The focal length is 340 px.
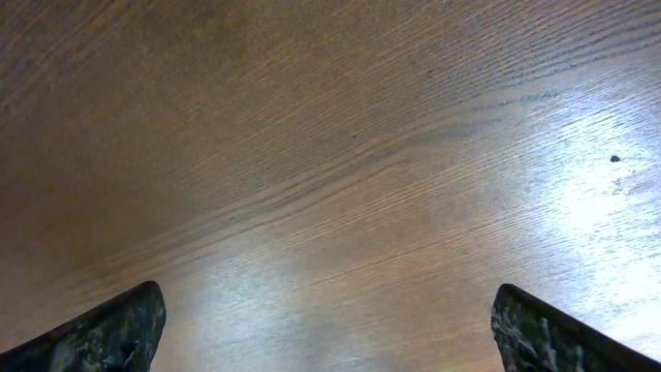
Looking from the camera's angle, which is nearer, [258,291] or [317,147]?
[317,147]

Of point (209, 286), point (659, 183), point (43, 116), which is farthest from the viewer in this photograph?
point (209, 286)

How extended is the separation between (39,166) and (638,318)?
20.25 inches

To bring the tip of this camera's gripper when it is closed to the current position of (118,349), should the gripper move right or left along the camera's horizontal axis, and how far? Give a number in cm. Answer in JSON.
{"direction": "left", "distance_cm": 4.7}

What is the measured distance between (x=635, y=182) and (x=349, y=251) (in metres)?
0.205

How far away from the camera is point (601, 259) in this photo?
0.254m

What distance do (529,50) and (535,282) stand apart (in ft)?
0.603

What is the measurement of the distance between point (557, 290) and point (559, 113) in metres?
0.153

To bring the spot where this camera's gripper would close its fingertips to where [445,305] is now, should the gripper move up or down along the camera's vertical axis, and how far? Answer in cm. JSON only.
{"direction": "down", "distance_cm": 7.2}

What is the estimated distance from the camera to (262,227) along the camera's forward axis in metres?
0.279

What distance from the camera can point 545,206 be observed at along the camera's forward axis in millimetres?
239

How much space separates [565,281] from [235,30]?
31.0cm

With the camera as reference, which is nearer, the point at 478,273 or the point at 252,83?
the point at 252,83

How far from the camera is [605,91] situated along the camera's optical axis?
0.200m

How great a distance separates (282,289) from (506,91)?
0.241 m

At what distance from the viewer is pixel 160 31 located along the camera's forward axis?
21.6cm

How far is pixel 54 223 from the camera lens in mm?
306

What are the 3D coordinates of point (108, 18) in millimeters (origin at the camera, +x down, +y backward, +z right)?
(-108, -215, -142)

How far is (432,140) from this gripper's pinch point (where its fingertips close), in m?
0.164

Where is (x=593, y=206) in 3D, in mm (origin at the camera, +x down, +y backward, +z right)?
(15, -235, 188)

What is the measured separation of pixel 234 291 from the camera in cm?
31.9

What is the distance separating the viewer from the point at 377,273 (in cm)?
28.7

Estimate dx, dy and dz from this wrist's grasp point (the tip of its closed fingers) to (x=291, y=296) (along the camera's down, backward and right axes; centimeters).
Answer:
(6.9, -21.7, -3.3)

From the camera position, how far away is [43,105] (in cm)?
25.1

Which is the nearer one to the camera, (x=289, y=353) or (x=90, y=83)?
(x=90, y=83)

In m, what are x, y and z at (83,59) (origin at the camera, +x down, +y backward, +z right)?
(-0.087, -0.230, -0.170)

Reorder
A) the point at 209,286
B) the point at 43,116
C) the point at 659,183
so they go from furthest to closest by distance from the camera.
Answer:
the point at 209,286
the point at 43,116
the point at 659,183
